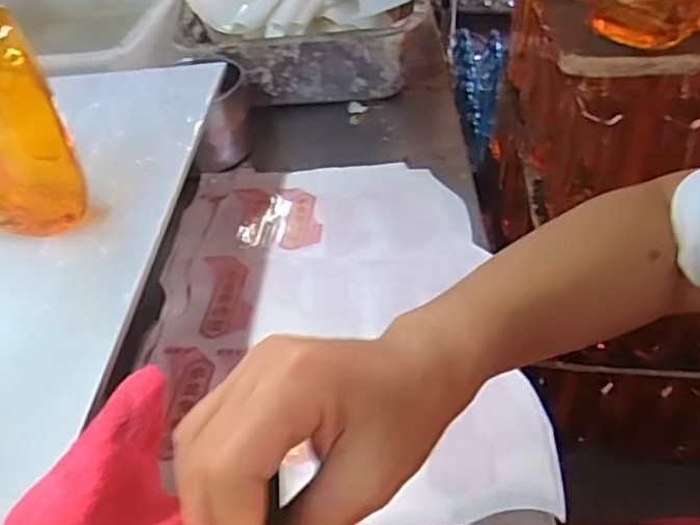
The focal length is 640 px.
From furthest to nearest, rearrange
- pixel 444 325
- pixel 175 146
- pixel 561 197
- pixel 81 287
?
pixel 561 197
pixel 175 146
pixel 81 287
pixel 444 325

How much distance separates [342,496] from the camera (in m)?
0.23

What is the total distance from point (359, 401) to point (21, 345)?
253 millimetres

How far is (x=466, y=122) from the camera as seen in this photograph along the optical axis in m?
1.58

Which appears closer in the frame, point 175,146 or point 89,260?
point 89,260

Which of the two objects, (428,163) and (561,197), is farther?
(561,197)

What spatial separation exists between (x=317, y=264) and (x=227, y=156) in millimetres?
213

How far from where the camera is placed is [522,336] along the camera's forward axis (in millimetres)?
303

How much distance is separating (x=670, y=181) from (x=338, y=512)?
263mm

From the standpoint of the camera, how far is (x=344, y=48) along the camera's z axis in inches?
29.45

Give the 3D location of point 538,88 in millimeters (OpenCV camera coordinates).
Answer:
(249, -231, 857)

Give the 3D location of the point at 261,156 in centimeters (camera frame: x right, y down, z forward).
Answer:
(-10.5, -12.4, 74.3)

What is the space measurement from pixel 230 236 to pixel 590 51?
0.39 metres

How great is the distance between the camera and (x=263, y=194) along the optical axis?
0.68 m

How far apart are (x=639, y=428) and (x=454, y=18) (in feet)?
5.82

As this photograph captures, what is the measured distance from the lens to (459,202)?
63.2 centimetres

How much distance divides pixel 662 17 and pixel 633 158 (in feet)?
0.46

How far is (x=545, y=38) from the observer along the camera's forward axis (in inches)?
31.06

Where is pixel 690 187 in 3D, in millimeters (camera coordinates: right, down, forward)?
(173, -38, 336)

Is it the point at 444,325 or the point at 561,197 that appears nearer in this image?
the point at 444,325

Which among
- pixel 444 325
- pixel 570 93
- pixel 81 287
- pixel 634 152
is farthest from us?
pixel 570 93

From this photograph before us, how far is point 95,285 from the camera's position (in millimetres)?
413

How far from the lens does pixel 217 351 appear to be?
51.5 cm
